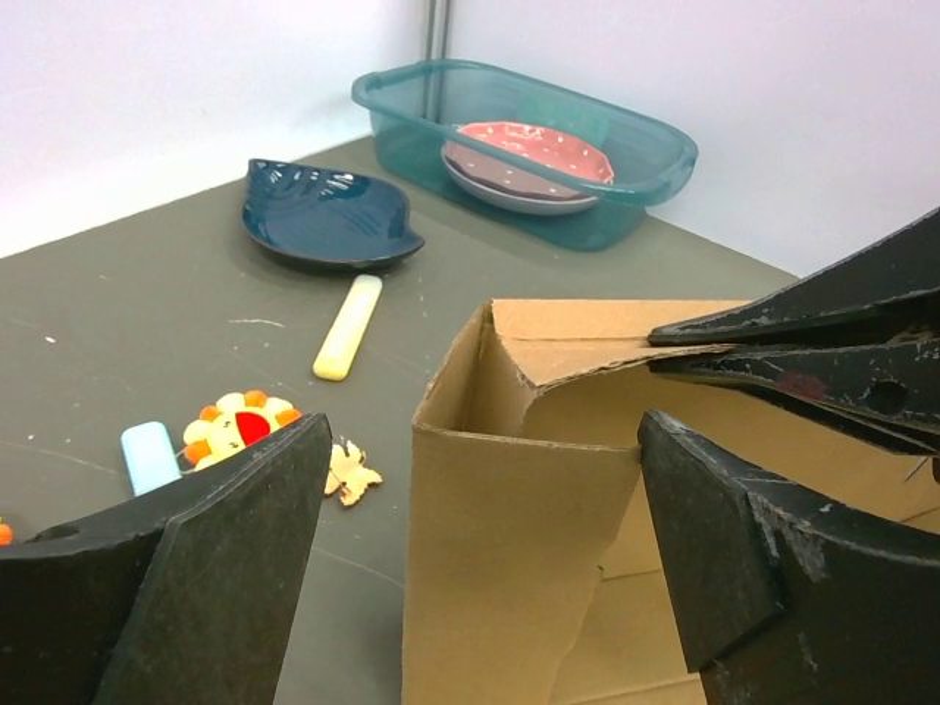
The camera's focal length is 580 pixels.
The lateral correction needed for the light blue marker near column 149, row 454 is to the left.
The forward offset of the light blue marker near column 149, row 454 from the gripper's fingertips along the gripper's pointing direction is 7.8 centimeters.
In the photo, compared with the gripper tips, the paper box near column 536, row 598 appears lower.
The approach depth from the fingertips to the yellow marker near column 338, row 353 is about 17.8 centimeters.
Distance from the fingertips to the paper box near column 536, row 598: 6.3 centimeters.
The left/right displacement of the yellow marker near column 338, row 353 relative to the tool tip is 10.1 centimeters left.
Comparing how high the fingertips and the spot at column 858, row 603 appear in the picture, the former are higher.
